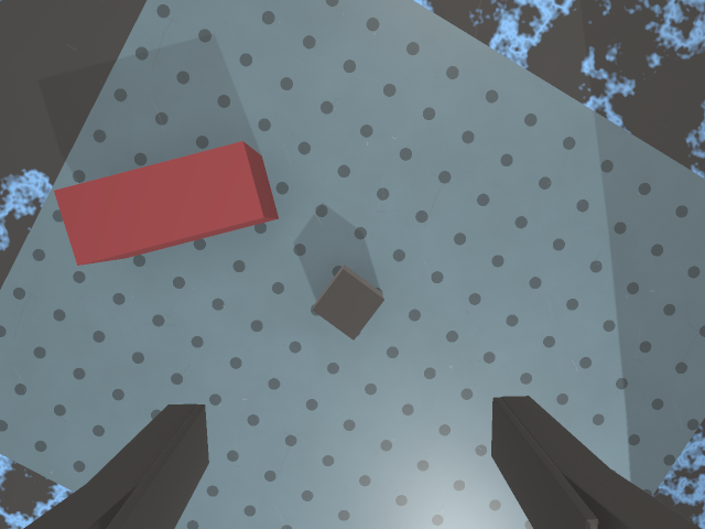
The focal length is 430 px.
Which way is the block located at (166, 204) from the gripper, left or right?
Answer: left
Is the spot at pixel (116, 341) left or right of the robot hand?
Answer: left
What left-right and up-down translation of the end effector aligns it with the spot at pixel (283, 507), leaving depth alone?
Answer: 4.5 cm to the left; 15.8 cm down
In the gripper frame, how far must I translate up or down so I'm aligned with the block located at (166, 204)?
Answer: 5.3 cm up
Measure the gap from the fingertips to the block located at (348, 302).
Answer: 15.7 cm
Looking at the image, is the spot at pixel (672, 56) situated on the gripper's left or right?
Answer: right
